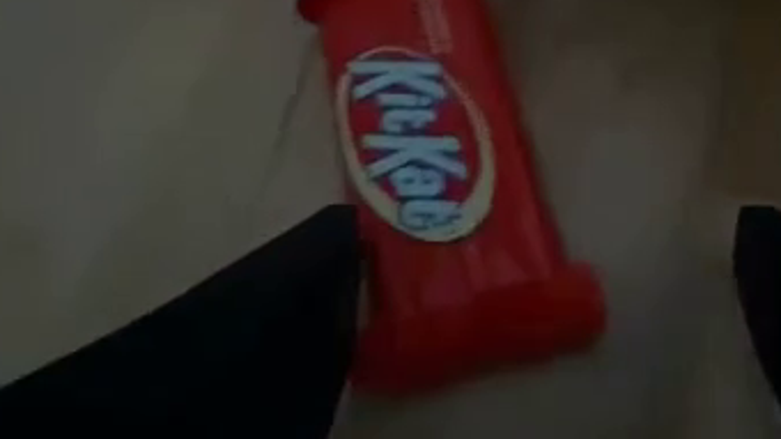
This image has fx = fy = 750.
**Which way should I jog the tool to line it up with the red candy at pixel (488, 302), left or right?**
left

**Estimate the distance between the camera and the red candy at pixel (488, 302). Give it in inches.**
4 inches

